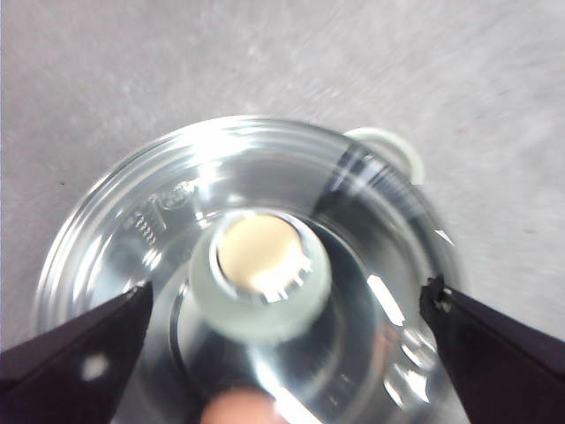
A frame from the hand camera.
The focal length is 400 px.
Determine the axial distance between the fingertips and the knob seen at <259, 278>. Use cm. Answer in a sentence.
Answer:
For the fingertips to be even with the knob seen at <259, 278>, the arm must advance 4.7 centimetres.
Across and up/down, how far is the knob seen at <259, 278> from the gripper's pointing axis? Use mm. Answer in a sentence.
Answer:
In gripper coordinates, pointing the fingers straight at the knob seen at <259, 278> calls for a shift of 13 millimetres to the left and 21 millimetres down.
